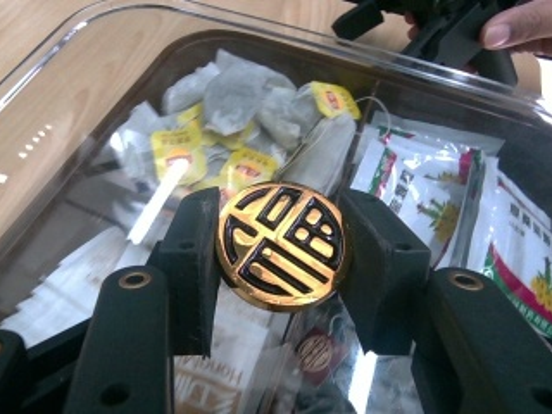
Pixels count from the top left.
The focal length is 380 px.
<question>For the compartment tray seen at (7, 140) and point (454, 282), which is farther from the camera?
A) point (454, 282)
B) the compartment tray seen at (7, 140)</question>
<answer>B</answer>
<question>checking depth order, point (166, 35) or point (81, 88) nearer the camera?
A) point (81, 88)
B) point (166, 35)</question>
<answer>A</answer>
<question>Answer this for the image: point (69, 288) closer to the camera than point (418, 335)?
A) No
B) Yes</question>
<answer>A</answer>
